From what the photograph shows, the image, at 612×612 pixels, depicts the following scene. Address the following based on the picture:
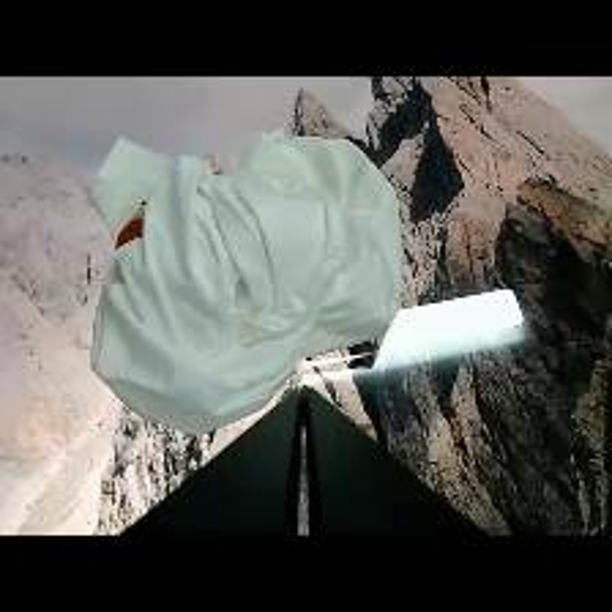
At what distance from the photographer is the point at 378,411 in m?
0.619

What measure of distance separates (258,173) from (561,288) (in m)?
0.332

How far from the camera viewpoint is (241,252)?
0.606m

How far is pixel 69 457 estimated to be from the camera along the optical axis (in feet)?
1.982

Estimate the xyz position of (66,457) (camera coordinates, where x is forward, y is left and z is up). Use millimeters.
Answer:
(604, 202, -131)

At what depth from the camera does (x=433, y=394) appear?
2.050 ft

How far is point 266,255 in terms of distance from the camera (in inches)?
23.91

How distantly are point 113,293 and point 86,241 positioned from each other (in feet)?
0.356

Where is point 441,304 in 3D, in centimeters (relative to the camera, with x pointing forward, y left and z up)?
(66.2, -15.6, 1.2)

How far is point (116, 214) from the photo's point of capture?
68.4 centimetres

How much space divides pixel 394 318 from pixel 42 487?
0.364 m

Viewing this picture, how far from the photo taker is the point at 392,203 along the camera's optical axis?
0.698 m

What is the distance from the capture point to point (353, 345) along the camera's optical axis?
64.7 cm

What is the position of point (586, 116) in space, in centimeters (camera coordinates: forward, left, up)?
(75.6, -34.5, 23.1)

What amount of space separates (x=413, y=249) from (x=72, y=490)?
409mm

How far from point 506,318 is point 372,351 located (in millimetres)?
140

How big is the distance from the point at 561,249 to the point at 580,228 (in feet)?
0.117

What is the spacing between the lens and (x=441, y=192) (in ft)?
2.348
